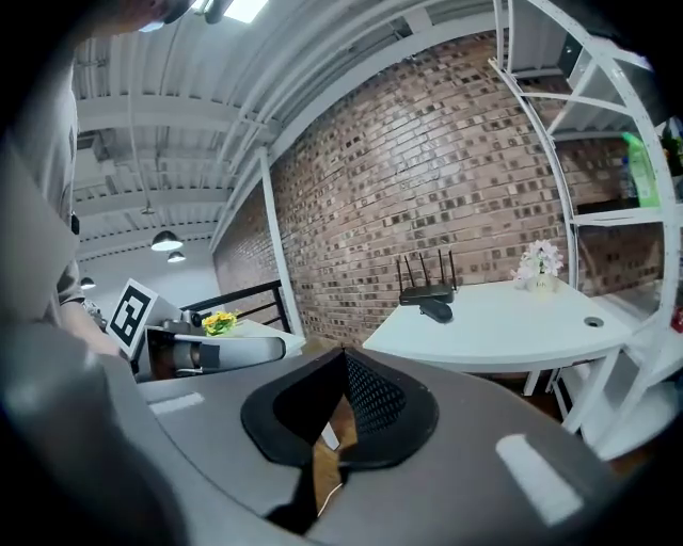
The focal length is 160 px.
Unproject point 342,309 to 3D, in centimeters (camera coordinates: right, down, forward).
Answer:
(0.0, 35.7, 134.8)

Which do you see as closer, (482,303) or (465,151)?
(482,303)

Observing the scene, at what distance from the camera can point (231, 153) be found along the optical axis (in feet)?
5.36

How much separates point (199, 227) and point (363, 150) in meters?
4.89

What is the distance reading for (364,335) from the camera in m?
1.24

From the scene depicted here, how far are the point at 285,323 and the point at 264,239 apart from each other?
45.80 inches

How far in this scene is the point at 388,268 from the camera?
102.3 cm

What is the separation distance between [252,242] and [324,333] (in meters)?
1.80

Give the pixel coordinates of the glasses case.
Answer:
(437, 310)

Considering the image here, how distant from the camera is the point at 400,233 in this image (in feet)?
3.06

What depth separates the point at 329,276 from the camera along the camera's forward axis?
1.37 meters

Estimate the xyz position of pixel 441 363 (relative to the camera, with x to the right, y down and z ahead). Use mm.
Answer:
(261, 250, 346)

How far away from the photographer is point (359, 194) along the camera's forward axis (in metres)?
1.06

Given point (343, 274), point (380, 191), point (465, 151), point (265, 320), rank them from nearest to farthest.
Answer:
point (465, 151), point (380, 191), point (343, 274), point (265, 320)

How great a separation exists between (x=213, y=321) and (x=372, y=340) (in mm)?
714

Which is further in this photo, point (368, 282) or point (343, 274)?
point (343, 274)

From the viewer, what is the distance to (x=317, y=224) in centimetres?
136.1

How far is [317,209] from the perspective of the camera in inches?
52.62
